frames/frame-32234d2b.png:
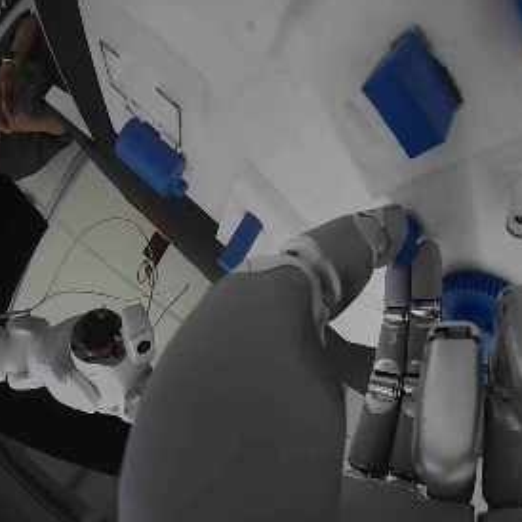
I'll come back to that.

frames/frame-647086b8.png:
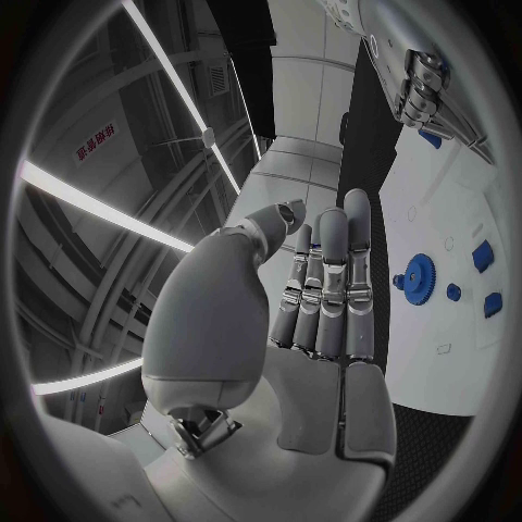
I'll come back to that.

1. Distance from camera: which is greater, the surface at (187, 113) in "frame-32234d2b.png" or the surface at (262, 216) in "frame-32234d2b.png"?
The surface at (262, 216) in "frame-32234d2b.png".
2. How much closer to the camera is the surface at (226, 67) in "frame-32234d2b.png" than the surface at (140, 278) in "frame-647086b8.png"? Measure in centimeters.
146.0 cm.
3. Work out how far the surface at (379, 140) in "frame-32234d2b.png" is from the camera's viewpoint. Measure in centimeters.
8.4 cm.
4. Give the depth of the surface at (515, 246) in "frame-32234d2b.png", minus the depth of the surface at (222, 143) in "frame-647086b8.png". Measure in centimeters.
-227.9 cm.
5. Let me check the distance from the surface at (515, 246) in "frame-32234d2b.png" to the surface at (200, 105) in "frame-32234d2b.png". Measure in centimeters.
16.7 cm.
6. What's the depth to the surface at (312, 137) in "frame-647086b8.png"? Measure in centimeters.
180.3 cm.
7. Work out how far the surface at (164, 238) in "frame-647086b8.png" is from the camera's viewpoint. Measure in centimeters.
145.5 cm.
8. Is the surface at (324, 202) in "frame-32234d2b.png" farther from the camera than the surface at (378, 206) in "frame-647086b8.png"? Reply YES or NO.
NO.
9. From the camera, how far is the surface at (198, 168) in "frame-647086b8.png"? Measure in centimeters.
206.6 cm.
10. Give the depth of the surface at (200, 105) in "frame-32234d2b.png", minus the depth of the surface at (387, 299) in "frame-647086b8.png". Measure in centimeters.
-7.0 cm.
